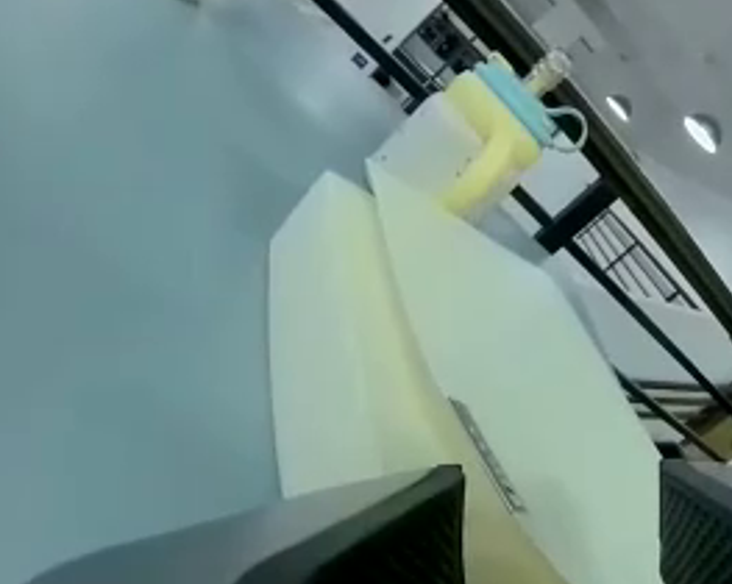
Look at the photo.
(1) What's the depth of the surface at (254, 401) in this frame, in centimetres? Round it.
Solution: 18cm
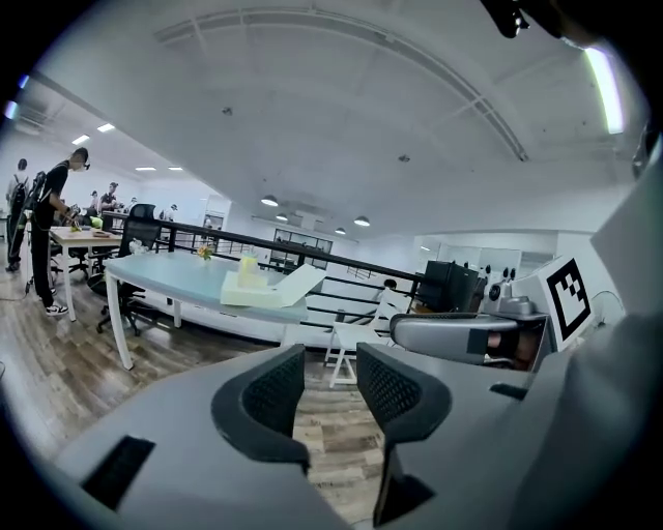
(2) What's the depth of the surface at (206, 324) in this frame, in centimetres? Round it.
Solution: 131cm
